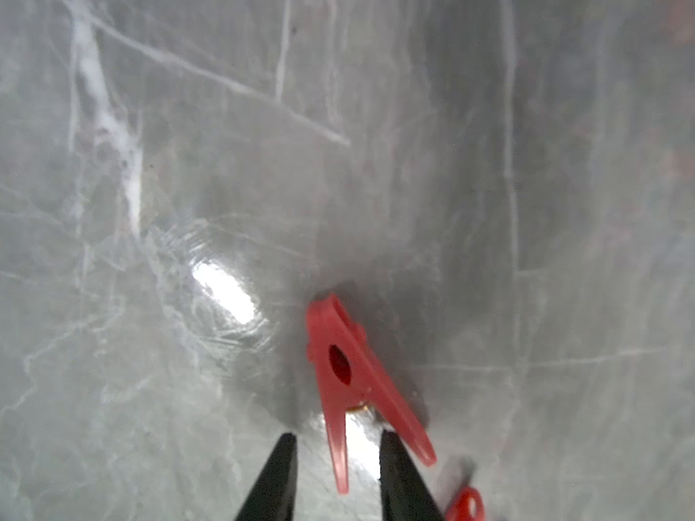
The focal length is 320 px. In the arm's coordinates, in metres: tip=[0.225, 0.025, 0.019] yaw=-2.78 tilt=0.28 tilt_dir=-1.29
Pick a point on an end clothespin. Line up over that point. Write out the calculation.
End clothespin: pixel (346, 365)
Where the gripper would land: (344, 440)
Error right in the picture ~ 0.000 m
Error up in the picture ~ 0.023 m
Picture right, in the arm's axes = (cos(yaw), sin(yaw)) = (cos(-2.78), sin(-2.78)) = (-0.935, -0.354)
Picture up, in the arm's axes = (-sin(yaw), cos(yaw)) = (0.354, -0.935)
Move = error right * picture right + error up * picture up = 0.000 * (-0.935, -0.354) + 0.023 * (0.354, -0.935) = (0.008, -0.022) m
New position = tip + move = (0.225, 0.025) + (0.008, -0.022) = (0.233, 0.003) m
Distance to move = sqrt(0.008**2 + (-0.022)**2) = 0.023 m
Already lined up (within 0.02 m)? 0.023 >= 0.02, so no
